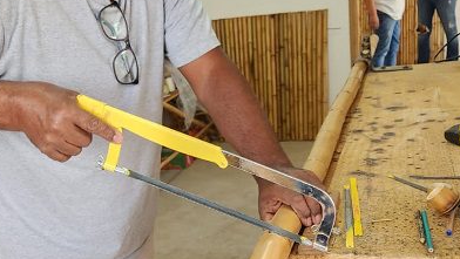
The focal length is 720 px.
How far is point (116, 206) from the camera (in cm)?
134.1
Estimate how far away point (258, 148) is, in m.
1.385
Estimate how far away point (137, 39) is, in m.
1.387
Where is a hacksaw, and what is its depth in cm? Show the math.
Position in the image: (209, 156)
Opposite edges: (78, 102), (333, 224)
Apparent span = sqrt((333 - 78)^2 + (224 - 102)^2) = 283 px
Actual span: about 40.3 cm
Distance = focal length * actual span / apparent span = 720 * 40.3 / 283 = 102.5 cm
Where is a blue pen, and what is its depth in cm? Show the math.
Position in the image: (427, 231)
Opposite edges: (423, 211), (431, 252)
Apparent span = sqrt((431 - 423)^2 + (252 - 211)^2) = 42 px
Actual span: about 5.8 cm
Distance = focal length * actual span / apparent span = 720 * 5.8 / 42 = 99.4 cm
